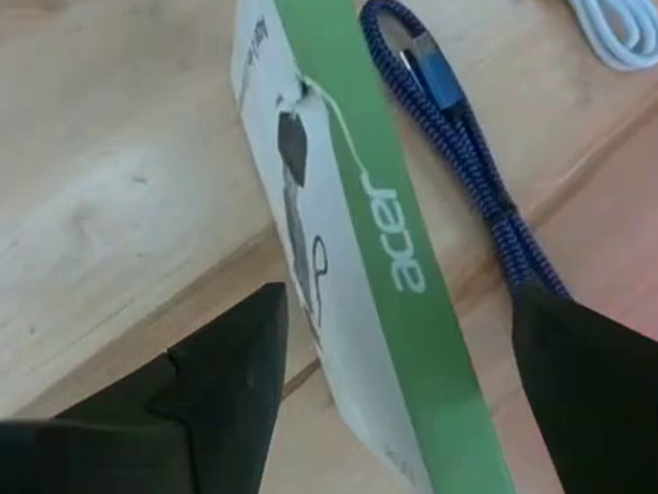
For a straight-on approach to the box near [364, 272], shift the end effector 1.0 cm to the left and 1.4 cm up.
